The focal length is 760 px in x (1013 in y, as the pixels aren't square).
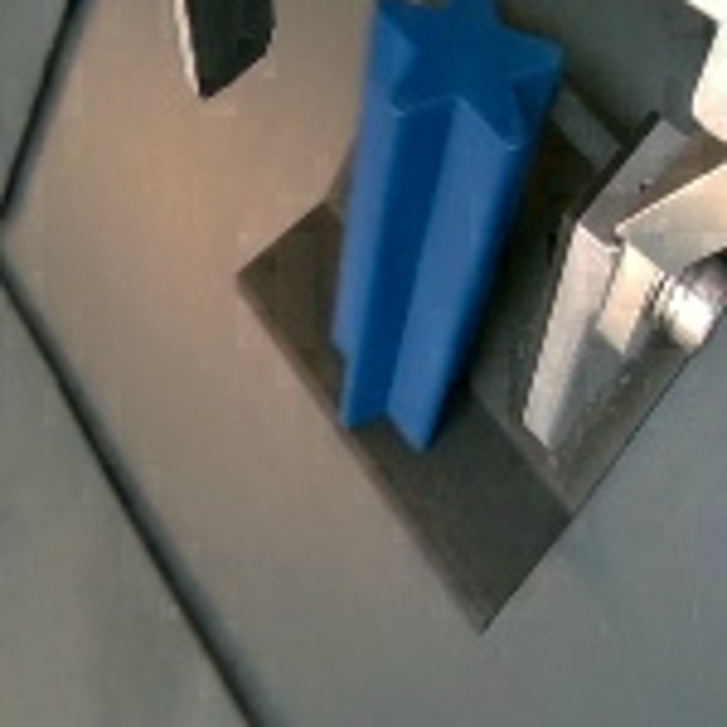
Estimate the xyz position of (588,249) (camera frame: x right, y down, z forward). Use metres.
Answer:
(0.030, -0.011, 0.101)

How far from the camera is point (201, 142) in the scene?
313mm

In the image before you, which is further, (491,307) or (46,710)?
(46,710)

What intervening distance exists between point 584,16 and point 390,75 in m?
0.089

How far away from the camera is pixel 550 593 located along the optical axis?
0.250 m

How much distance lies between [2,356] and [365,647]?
0.214m

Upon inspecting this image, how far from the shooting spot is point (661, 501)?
0.230 metres

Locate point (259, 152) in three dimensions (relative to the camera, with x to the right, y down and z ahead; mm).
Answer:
(-41, -63, 298)

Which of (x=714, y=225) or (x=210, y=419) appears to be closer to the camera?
(x=714, y=225)

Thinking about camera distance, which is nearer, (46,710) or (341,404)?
(341,404)

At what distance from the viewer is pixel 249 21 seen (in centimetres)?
16.1

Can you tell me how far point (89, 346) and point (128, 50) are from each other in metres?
0.106

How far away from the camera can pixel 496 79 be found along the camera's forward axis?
16.3 centimetres

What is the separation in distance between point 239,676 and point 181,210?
0.152m

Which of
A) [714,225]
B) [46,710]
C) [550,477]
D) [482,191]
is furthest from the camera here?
[46,710]

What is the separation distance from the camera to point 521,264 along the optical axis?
0.784 ft

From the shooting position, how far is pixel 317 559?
298mm

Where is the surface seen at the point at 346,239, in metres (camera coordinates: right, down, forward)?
(-0.005, -0.027, 0.219)

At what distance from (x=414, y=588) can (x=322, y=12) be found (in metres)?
0.162

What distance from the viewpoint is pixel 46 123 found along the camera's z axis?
1.193 feet

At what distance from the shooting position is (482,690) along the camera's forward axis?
10.46 inches

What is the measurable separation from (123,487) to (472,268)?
0.756 ft

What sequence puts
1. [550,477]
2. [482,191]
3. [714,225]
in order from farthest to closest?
[550,477] → [482,191] → [714,225]
